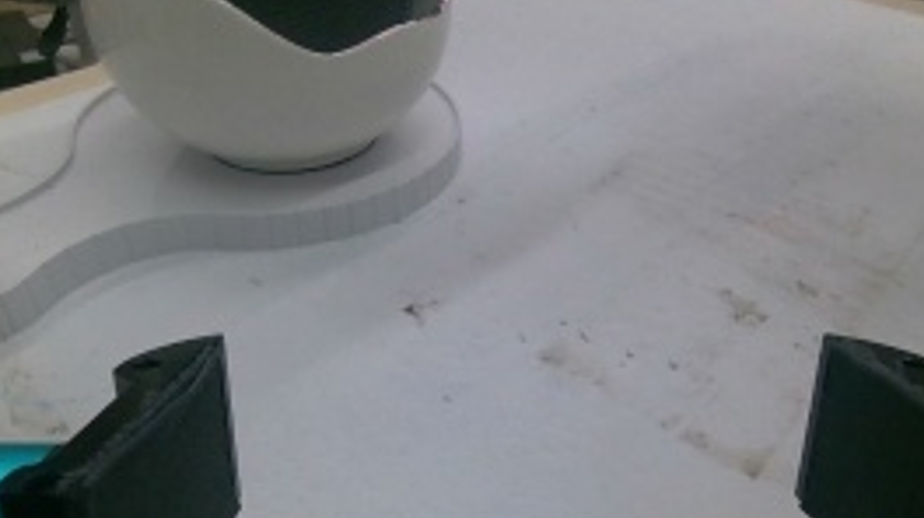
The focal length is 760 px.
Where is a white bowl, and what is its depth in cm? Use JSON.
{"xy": [285, 106], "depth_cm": 26.2}
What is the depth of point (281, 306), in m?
0.264
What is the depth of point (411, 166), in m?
0.318
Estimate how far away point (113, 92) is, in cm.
36.7
